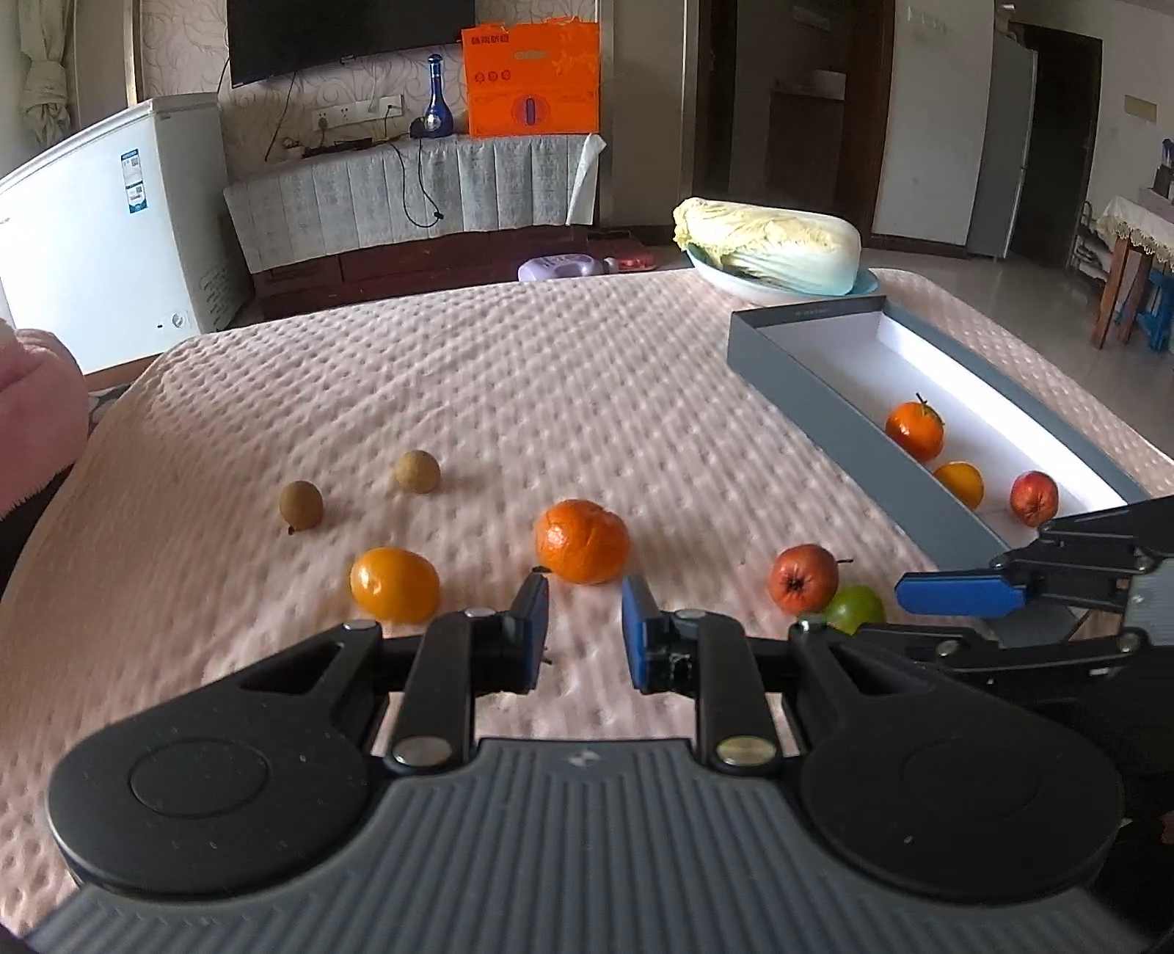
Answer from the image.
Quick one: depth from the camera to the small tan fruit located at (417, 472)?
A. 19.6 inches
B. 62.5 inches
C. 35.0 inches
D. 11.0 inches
D
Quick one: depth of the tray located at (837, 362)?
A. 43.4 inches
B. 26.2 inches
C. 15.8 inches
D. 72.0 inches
C
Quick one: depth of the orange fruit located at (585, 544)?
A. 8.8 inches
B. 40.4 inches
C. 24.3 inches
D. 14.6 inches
A
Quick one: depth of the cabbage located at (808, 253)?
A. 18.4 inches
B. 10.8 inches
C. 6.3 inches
A
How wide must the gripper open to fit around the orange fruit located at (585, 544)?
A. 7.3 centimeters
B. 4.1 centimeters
B
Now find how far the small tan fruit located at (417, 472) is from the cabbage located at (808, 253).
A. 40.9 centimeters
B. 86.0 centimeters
A
